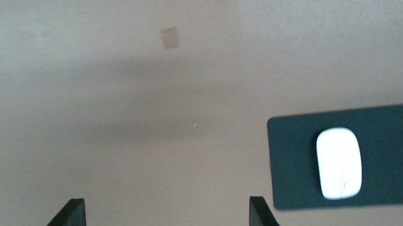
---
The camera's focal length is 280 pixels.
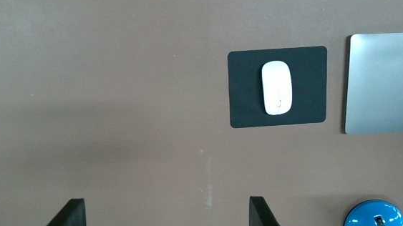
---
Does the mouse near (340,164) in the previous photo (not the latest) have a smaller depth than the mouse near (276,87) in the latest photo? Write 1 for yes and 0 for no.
1
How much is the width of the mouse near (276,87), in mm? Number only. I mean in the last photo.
59
